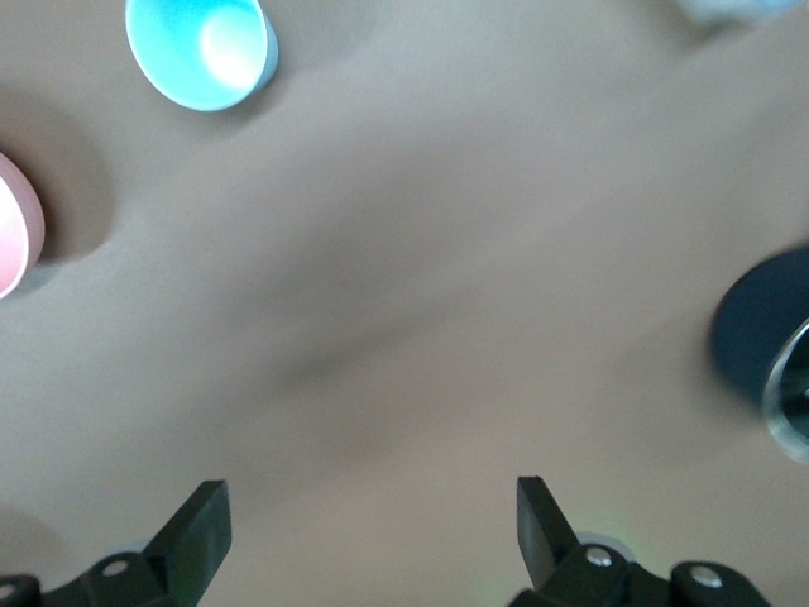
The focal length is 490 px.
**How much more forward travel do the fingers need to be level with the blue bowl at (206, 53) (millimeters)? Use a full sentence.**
Along the gripper's pointing direction, the blue bowl at (206, 53) lies ahead of the fingertips by 199 mm.

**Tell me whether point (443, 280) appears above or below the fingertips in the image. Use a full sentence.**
Point (443, 280) appears above the fingertips in the image.

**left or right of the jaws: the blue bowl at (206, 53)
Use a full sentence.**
The blue bowl at (206, 53) is positioned to the gripper's left.

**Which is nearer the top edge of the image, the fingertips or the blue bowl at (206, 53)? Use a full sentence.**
The blue bowl at (206, 53) is closer to the top edge than the fingertips.

